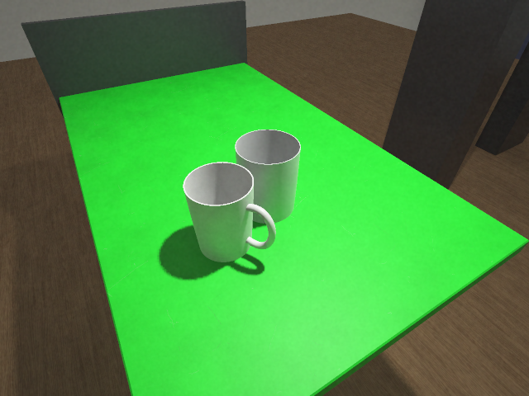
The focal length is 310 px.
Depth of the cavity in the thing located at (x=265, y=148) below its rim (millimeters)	114
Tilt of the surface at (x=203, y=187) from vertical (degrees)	3
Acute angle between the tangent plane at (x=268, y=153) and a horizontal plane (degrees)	89
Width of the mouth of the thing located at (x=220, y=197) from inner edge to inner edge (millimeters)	86
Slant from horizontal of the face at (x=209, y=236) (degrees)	87
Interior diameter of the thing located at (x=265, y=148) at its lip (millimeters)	94
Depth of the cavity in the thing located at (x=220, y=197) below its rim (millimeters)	107
